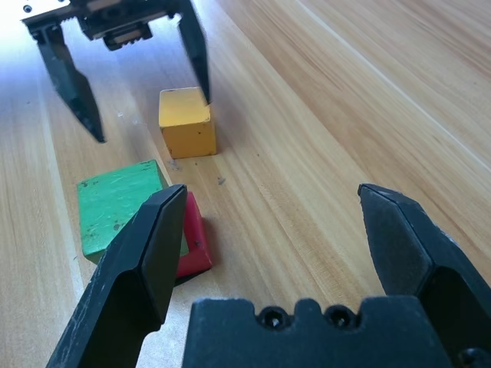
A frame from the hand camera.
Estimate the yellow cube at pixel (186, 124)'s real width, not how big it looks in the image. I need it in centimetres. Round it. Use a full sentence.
The yellow cube at pixel (186, 124) is roughly 4 cm across.
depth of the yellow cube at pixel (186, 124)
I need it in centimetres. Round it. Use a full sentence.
The yellow cube at pixel (186, 124) has a depth from the camera of 22 cm.
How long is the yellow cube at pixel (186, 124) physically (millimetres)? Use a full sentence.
The longest visible dimension of the yellow cube at pixel (186, 124) is 55 mm.
